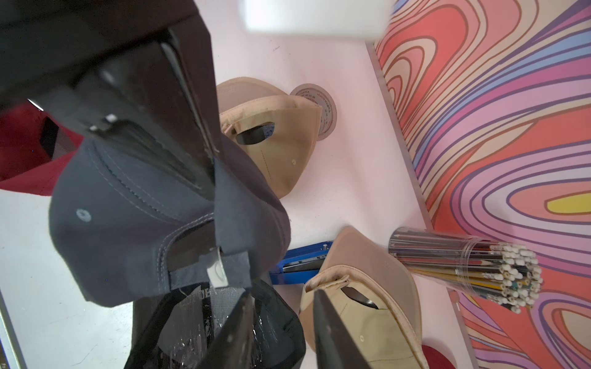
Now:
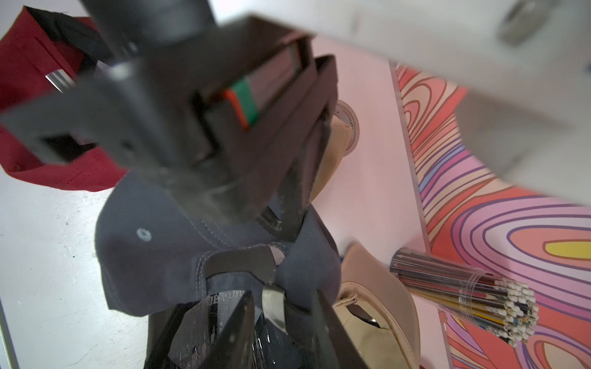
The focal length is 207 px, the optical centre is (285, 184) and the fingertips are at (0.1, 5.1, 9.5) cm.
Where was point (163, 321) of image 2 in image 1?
[147, 311]
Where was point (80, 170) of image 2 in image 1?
[52, 173]
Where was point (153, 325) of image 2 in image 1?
[136, 316]
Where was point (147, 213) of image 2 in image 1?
[83, 193]
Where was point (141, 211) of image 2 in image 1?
[78, 190]
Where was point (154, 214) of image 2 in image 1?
[89, 192]
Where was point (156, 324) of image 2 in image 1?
[140, 315]
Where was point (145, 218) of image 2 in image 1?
[82, 198]
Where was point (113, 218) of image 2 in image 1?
[58, 205]
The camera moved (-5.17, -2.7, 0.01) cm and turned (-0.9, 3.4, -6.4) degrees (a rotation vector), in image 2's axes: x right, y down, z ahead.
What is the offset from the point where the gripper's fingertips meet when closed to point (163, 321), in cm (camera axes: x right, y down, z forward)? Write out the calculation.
Same point in image 1: (147, 311)
Lens distortion: small
With the camera's turn undone = (147, 311) rotated by (0.9, -3.4, 6.4) degrees = (116, 295)
Parallax in x = 116 - 163 = -47 px
Pixels from centre = 116 - 285 = -169 px
Depth = (focal length * move right - pixels from centre * move ahead) / parallax = (207 * (-5.17) - (-169) * 0.01) / (-47) = (-1070.19 - (-1.69)) / (-47) = -1068.5 / (-47) = 22.7 cm
Right of the camera ≈ -13.4 cm
Down from the camera ≈ 14.0 cm
From the fingertips = (right, down, depth) - fingertips = (-13.4, 14.0, 22.7) - (0.1, 5.1, 9.5) = (-13.5, 8.9, 13.2) cm
Would closing now pinch that exact spot? no
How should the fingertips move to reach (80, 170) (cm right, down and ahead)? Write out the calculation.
Same point in image 1: (52, 173)
Lens distortion: small
With the camera's turn undone = (52, 173) rotated by (0.9, -3.4, 6.4) degrees = (25, 140)
Parallax in x = 25 - 80 = -55 px
Pixels from centre = 25 - 285 = -260 px
Depth = (focal length * move right - pixels from centre * move ahead) / parallax = (207 * (-5.17) - (-260) * 0.01) / (-55) = (-1070.19 - (-2.6)) / (-55) = -1067.59 / (-55) = 19.4 cm
Right of the camera = (x - centre x) * depth / focal length = (80 - 285) * 19.4 / 207 = -19.2 cm
Down from the camera = (y - centre y) * depth / focal length = (170 - 184) * 19.4 / 207 = -1.3 cm
From the fingertips = (right, down, depth) - fingertips = (-19.2, -1.3, 19.4) - (0.1, 5.1, 9.5) = (-19.3, -6.4, 9.9) cm
Would closing now pinch that exact spot? no
